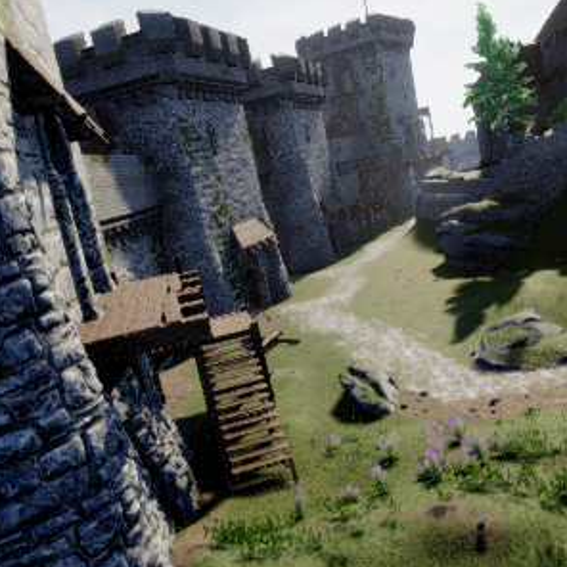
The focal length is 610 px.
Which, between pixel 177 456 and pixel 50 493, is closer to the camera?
pixel 50 493

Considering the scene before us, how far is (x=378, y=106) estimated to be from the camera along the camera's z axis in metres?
74.2

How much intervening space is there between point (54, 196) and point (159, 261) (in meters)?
21.3

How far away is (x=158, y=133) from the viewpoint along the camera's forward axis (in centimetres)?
3263

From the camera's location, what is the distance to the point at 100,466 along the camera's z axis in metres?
8.47

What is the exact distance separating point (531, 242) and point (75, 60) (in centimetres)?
2728

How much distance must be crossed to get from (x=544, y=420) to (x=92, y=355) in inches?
496

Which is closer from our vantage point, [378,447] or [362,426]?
[378,447]

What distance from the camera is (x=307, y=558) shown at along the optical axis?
1113cm

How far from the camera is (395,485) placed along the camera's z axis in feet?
48.6

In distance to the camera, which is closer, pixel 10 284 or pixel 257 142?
pixel 10 284

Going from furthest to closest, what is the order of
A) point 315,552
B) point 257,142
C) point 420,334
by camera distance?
1. point 257,142
2. point 420,334
3. point 315,552

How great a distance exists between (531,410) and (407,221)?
1979 inches

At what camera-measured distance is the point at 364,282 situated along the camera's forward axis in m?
41.6

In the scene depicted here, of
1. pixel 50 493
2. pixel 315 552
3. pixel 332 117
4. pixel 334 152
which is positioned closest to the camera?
pixel 50 493

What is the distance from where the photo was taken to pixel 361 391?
67.5ft

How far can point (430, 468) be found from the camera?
1393 centimetres

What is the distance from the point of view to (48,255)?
9.59 metres

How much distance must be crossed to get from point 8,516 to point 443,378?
1715 cm

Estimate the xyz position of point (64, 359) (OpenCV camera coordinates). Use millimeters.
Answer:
(-3003, 1044, 8453)

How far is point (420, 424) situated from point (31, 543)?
13093mm

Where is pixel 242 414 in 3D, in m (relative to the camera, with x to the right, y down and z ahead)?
(-1.22, 3.95, 18.37)

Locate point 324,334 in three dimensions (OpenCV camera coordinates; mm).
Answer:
(2121, 2599, 31070)
